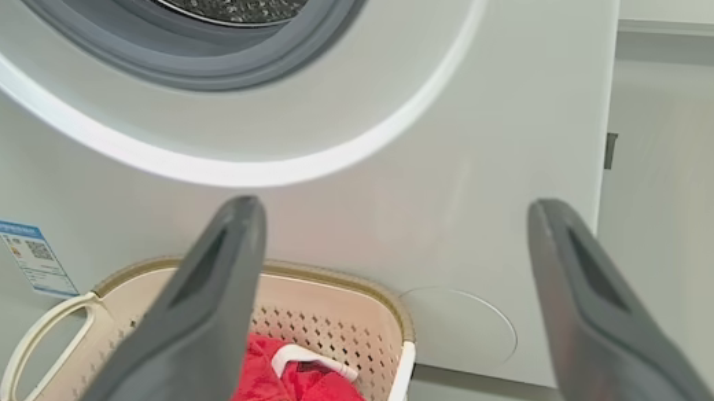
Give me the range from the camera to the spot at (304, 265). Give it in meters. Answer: about 0.525 meters
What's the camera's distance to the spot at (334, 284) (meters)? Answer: about 0.513 meters
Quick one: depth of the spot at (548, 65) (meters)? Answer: about 0.376 meters
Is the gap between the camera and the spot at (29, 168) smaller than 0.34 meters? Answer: nope
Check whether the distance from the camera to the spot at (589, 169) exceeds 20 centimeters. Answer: yep
